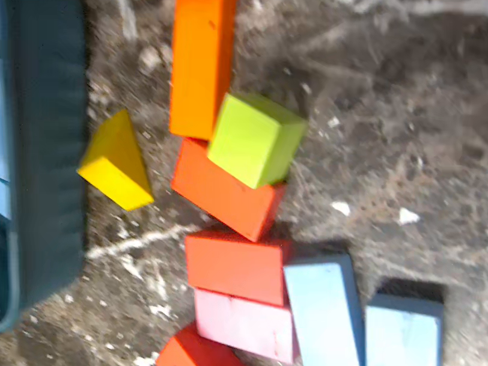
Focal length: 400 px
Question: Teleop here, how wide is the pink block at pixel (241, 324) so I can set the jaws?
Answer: My estimate is 28mm.

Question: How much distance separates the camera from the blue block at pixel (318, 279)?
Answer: The blue block at pixel (318, 279) sits about 188mm away.

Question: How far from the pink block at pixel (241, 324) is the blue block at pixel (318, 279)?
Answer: I'd say 53mm.

